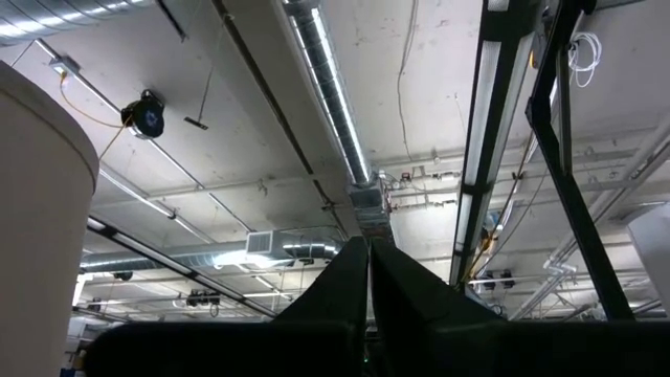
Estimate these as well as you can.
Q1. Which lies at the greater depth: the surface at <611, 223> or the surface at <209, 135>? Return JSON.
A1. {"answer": "surface at <611, 223>"}

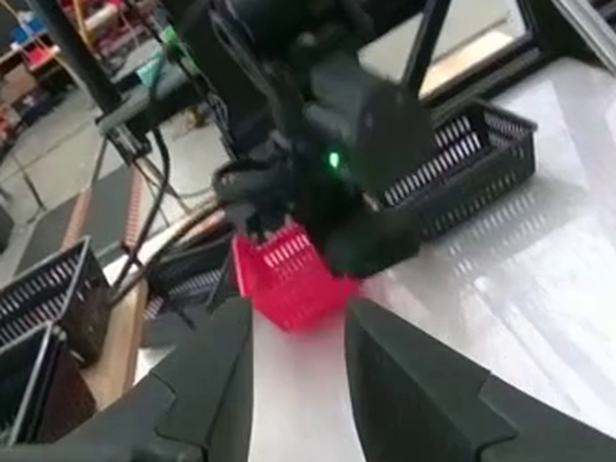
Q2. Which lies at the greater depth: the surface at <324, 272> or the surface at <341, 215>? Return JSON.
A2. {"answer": "surface at <324, 272>"}

